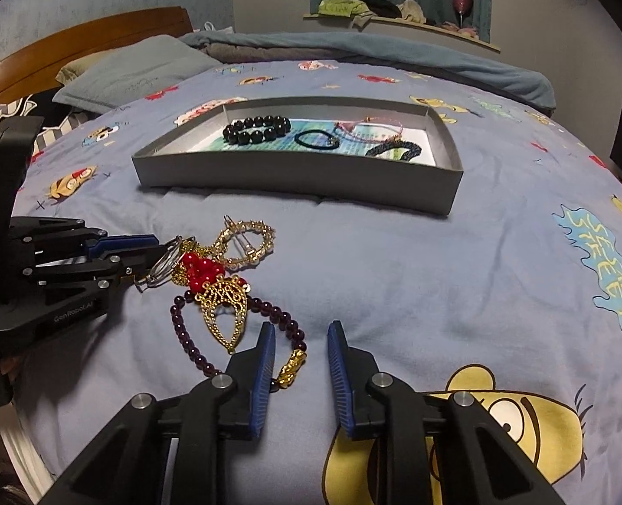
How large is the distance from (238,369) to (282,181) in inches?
5.55

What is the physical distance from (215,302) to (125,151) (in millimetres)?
371

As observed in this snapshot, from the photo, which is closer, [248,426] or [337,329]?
[248,426]

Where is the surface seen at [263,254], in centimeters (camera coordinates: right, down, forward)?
(-2.6, 0.1, 14.5)

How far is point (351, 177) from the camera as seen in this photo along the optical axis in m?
0.172

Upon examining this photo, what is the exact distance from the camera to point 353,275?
0.436 ft

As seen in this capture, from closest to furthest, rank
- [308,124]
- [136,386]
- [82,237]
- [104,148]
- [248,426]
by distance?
1. [248,426]
2. [136,386]
3. [82,237]
4. [308,124]
5. [104,148]

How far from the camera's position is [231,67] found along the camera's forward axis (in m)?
0.794

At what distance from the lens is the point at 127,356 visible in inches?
4.24

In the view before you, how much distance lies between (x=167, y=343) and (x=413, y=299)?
0.123 metres

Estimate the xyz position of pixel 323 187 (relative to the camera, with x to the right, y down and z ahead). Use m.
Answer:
(0.009, -0.046, 0.183)

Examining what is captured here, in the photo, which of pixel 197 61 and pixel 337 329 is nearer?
pixel 337 329

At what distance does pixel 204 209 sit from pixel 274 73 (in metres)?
0.723

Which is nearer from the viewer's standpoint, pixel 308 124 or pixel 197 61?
pixel 308 124

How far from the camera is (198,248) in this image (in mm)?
156

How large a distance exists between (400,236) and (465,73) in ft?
3.637

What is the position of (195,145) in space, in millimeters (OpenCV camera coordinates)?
(-146, -139, 301)

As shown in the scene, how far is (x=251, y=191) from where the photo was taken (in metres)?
0.200

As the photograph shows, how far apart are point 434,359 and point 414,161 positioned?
18.7cm

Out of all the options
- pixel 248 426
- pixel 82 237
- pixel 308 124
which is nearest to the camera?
pixel 248 426

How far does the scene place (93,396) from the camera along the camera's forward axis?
0.290ft

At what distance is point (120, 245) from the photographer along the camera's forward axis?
0.145 m

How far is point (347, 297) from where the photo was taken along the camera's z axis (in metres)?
0.124
